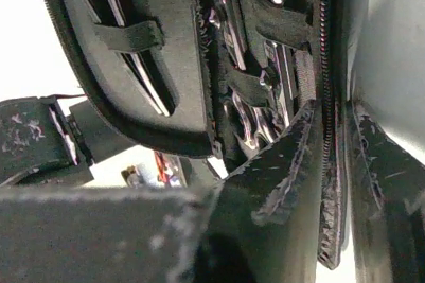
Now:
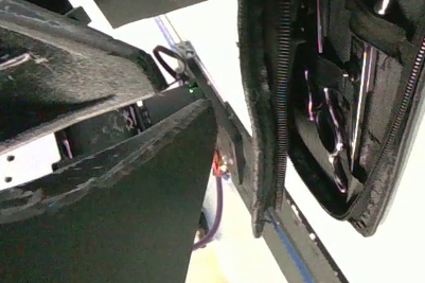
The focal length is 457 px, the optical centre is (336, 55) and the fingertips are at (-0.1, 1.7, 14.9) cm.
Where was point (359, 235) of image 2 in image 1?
[327, 270]
